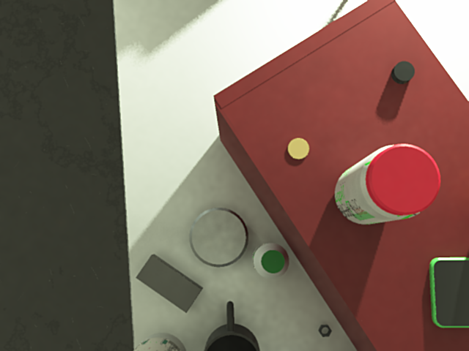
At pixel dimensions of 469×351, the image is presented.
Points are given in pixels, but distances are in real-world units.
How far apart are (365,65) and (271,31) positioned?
263mm

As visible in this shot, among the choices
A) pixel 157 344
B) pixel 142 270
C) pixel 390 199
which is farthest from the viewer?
pixel 142 270

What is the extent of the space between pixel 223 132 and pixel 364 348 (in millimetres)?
325

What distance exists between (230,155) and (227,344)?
0.907 feet

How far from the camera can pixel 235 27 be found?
2.669ft

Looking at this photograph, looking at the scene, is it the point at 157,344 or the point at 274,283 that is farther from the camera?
the point at 274,283

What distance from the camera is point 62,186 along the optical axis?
146.7 cm

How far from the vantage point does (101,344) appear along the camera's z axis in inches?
55.46

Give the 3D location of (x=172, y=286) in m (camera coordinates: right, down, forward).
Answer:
(-0.088, 0.158, 0.733)

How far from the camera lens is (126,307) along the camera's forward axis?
1422mm

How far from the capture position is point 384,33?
0.593m

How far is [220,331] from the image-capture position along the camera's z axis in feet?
2.296

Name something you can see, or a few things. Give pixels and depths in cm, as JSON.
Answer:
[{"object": "jar", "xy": [388, 185], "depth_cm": 42.6}, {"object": "coin", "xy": [298, 148], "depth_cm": 57.3}]

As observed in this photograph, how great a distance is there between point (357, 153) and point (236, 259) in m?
0.252

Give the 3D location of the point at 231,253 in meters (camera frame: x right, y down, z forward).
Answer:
(-0.005, 0.111, 0.732)

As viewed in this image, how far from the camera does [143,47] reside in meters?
0.809

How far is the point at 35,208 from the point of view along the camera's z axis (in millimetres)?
1458
